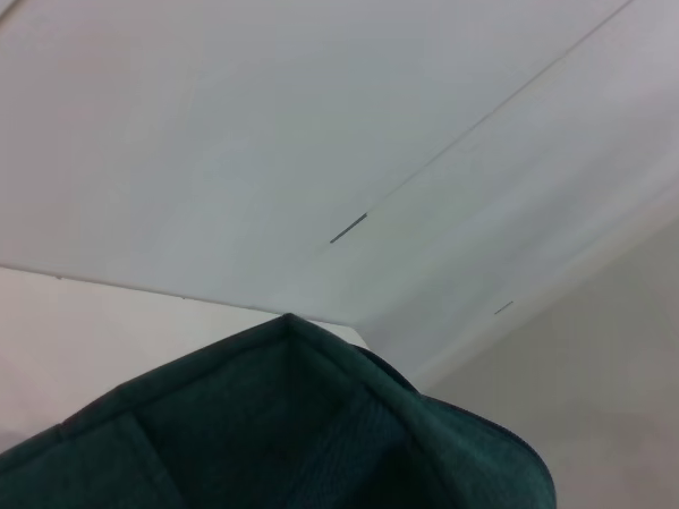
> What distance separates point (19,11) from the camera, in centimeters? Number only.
27.8
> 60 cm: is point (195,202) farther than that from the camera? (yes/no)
No.
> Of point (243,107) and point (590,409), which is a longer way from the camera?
point (590,409)
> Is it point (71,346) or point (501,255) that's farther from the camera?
point (501,255)
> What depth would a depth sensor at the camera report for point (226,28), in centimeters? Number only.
34.3
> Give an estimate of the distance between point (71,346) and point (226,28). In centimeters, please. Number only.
21.0
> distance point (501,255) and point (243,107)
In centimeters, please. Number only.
65.7
